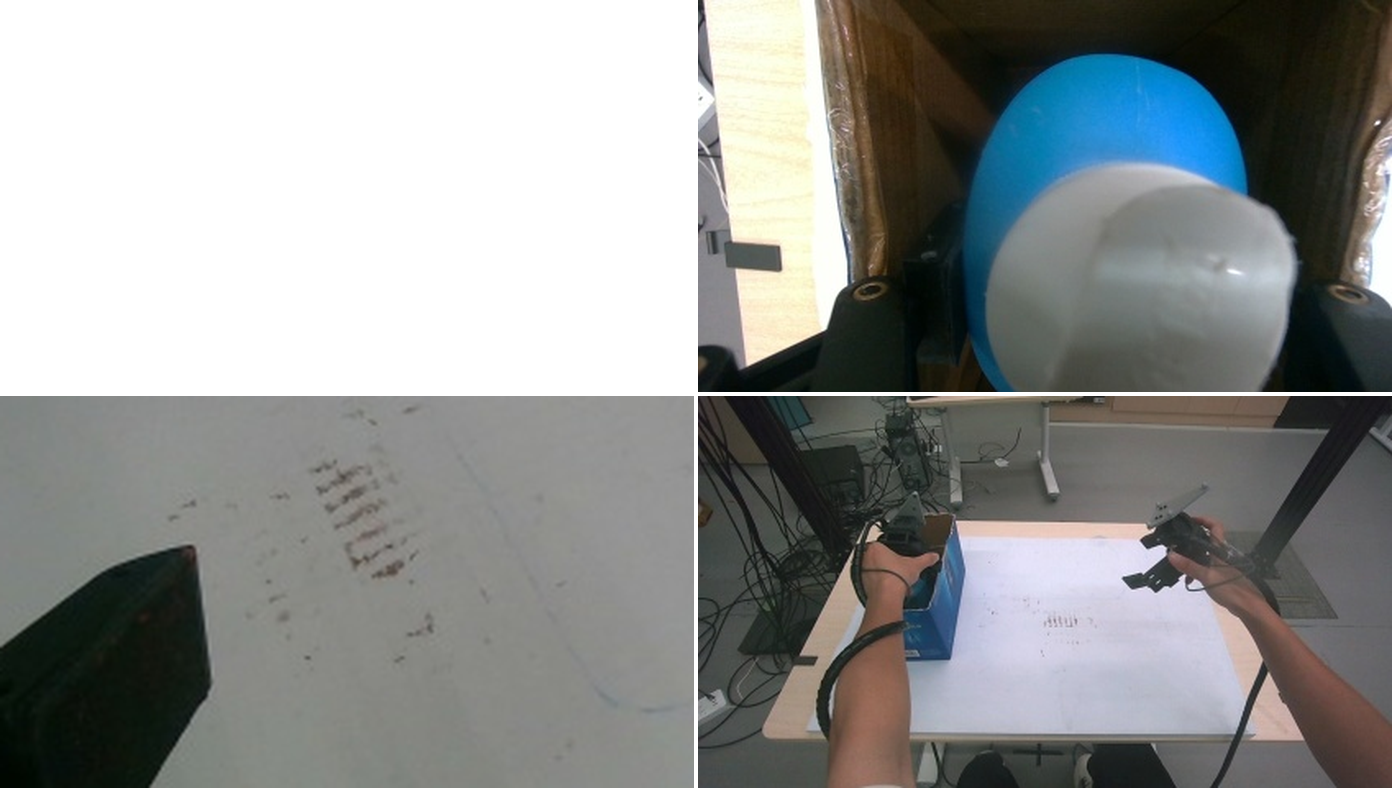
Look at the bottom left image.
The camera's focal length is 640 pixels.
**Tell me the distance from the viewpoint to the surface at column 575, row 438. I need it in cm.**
33.4 cm

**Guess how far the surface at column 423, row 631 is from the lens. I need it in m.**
0.302 m

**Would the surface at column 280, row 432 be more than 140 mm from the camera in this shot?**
Yes

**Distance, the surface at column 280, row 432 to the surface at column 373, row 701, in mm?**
151 mm

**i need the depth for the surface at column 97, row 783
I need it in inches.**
3.0 in

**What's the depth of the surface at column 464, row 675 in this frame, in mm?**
294 mm

